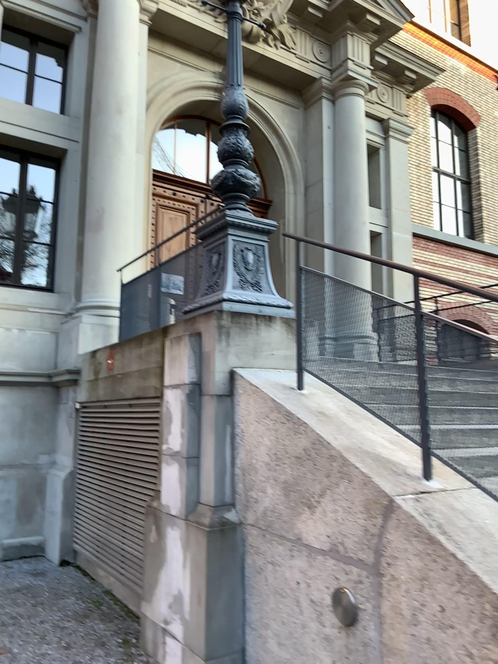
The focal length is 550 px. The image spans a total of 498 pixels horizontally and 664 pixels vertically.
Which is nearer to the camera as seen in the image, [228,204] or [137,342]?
[228,204]

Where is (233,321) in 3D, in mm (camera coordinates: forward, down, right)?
(3713, -22, -98)

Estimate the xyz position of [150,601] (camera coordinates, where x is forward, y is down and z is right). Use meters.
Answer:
(3.76, 1.89, -0.67)

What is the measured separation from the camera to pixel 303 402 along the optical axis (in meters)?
3.17

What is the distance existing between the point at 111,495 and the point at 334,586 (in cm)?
278

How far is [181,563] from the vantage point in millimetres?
3357

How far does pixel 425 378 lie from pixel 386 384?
0.29 meters

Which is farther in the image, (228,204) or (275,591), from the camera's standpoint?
(228,204)

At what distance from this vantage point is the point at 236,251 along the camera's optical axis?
4004mm

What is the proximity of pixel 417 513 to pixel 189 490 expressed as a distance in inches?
66.2

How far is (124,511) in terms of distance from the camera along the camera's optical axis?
459cm

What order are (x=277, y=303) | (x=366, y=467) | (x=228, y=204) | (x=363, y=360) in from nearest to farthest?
(x=366, y=467)
(x=363, y=360)
(x=277, y=303)
(x=228, y=204)

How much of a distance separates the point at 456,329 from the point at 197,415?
69.6 inches

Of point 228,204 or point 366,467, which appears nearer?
point 366,467

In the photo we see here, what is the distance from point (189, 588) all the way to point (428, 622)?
1.66 metres

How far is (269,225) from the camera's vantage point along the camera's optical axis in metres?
4.13

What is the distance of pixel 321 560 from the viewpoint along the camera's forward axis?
8.89ft

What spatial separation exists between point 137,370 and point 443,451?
264 cm

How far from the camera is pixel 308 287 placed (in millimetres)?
3434

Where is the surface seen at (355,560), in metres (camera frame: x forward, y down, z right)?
(2.50, 1.07, 0.49)

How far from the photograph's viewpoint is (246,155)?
425cm

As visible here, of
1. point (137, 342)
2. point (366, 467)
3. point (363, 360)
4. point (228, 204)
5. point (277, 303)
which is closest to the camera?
point (366, 467)

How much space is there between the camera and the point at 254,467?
326cm
